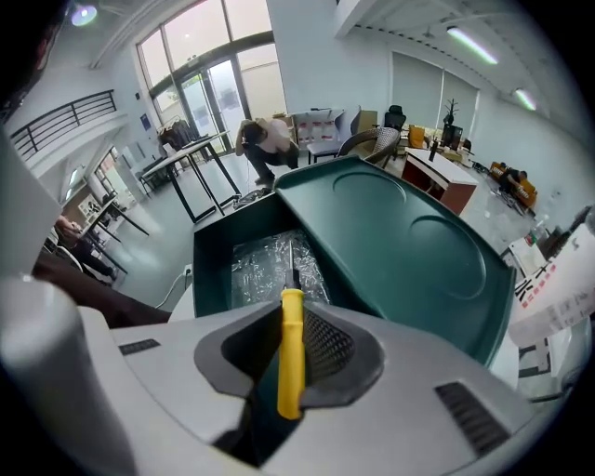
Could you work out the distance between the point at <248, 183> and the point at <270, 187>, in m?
Close to 0.425 m.
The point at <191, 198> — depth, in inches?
Maybe 76.8 in.
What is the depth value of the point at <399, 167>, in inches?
Its depth is about 91.3 in.
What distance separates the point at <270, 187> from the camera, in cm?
Roughly 176.6 cm from the viewpoint.
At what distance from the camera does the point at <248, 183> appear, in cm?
About 195.7 cm from the camera.
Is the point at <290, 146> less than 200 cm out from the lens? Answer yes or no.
yes
